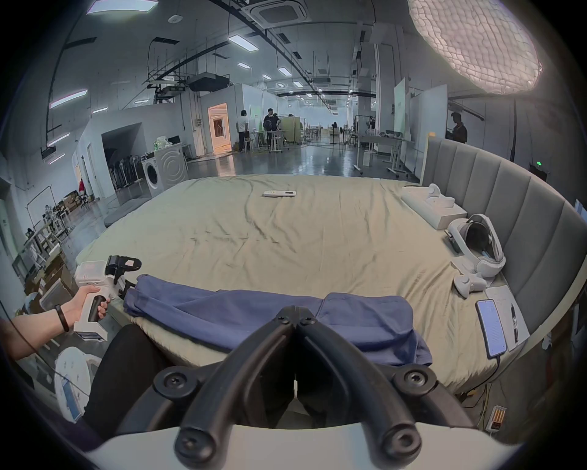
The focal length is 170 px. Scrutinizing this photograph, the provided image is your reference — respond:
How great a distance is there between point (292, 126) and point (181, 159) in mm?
4652

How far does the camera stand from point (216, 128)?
622.0 centimetres

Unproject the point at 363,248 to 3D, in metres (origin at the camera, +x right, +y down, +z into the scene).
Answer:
(0.204, 0.037, 0.477)

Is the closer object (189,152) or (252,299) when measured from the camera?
(252,299)

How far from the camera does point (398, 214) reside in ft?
2.065

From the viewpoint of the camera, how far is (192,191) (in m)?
1.023

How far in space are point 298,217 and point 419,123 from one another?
12.305 ft

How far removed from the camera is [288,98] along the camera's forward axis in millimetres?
5486

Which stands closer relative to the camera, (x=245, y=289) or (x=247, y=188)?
(x=245, y=289)

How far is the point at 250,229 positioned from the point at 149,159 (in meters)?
2.794

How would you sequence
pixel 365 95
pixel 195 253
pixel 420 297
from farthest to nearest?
pixel 365 95
pixel 195 253
pixel 420 297

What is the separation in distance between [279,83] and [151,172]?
6.139 meters

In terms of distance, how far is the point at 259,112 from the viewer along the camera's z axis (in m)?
5.849

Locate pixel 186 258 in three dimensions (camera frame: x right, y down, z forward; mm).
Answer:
(-325, 71, 464)

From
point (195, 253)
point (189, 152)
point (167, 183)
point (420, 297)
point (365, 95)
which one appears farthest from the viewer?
point (189, 152)

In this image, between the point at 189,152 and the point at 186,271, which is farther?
the point at 189,152

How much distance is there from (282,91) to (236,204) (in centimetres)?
727.0

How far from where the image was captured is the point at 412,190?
2.316ft

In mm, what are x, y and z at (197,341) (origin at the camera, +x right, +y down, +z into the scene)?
(-186, 205, 262)

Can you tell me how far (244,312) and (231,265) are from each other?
161 mm

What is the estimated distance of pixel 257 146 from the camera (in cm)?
608.5

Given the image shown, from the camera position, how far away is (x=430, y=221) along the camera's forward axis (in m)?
0.561

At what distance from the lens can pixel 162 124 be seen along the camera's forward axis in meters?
4.762
